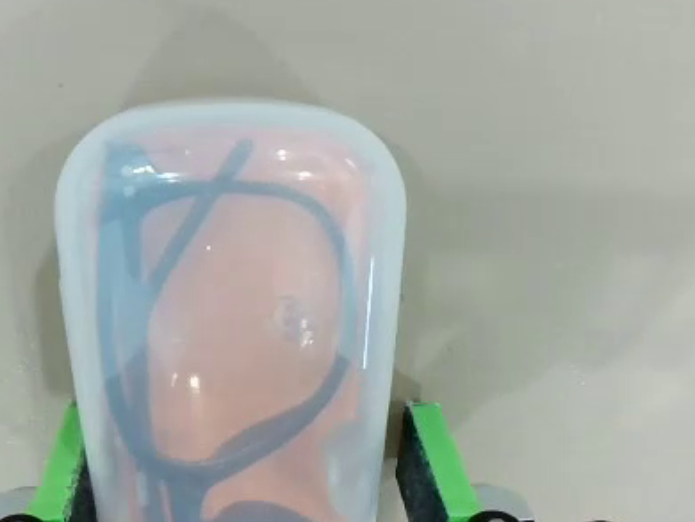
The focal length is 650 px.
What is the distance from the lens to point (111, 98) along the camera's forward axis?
0.394 feet

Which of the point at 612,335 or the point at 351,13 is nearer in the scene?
the point at 351,13

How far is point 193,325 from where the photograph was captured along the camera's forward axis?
115 millimetres

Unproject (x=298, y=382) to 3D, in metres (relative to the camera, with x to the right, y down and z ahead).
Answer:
(-0.009, 0.023, 0.121)

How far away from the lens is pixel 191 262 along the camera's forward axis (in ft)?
0.372

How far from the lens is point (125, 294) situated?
0.112m

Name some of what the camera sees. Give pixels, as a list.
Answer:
- pink glasses case (230,385)

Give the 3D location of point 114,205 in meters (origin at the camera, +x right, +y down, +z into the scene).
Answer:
(-0.041, -0.010, 0.109)

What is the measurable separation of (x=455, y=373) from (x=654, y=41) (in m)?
0.094

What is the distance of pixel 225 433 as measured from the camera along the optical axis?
121mm

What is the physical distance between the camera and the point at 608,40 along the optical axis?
0.134m

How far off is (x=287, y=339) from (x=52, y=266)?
2.15 inches

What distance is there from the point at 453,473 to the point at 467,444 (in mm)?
47

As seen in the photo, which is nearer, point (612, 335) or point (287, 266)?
point (287, 266)

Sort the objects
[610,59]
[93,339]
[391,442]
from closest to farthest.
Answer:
1. [93,339]
2. [610,59]
3. [391,442]

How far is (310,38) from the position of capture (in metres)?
0.123

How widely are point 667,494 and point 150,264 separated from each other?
0.578ft

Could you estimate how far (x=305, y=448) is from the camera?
0.125 m
